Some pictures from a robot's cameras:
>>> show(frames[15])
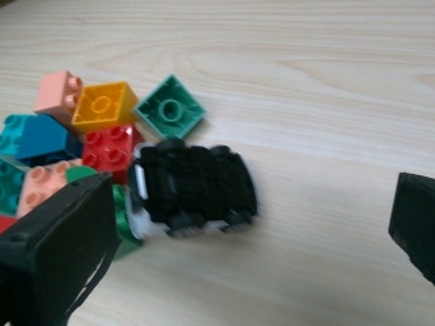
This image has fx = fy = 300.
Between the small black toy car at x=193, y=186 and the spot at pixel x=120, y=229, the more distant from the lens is the spot at pixel x=120, y=229.
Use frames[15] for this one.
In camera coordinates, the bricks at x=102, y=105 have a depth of 19.8 centimetres.
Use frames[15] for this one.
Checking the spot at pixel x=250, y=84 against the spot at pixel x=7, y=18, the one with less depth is the spot at pixel x=250, y=84.
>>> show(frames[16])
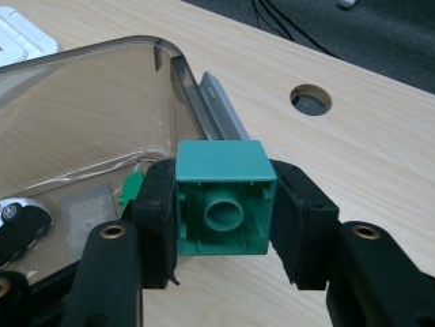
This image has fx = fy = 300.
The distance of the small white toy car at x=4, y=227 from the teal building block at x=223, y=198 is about 23.0 centimetres.
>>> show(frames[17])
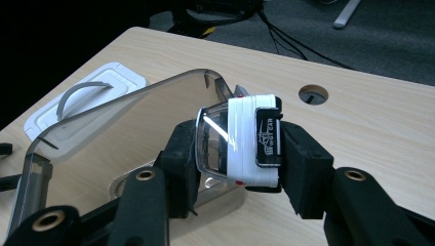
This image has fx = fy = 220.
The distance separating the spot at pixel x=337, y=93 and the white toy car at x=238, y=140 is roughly 36.0 centimetres.
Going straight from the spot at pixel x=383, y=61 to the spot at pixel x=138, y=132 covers 142.5 centimetres.
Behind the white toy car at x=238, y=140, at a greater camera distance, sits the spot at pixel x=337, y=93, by 29.5 centimetres.
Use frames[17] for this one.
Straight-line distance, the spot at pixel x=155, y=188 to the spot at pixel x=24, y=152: 51.1 centimetres.
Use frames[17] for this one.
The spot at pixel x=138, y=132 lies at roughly 32.7 centimetres from the camera.
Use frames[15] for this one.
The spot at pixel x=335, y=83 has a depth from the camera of 18.7 centimetres.
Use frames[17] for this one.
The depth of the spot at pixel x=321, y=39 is 143.0 centimetres.
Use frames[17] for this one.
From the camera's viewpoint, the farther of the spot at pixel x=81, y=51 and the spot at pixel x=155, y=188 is the spot at pixel x=81, y=51.
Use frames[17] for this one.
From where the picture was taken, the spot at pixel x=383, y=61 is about 123.3 centimetres away.
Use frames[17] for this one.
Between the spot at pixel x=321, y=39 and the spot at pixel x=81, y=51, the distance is 135.5 centimetres.
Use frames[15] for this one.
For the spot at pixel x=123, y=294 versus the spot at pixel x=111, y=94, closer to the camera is the spot at pixel x=123, y=294.
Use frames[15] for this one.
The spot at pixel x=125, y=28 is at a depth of 26.4 centimetres.
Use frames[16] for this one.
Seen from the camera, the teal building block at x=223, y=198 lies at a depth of 8.7 centimetres.
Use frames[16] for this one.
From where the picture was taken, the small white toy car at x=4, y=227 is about 22.9 centimetres away.
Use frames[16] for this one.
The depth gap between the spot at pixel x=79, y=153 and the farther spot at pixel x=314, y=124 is 5.2 centimetres.
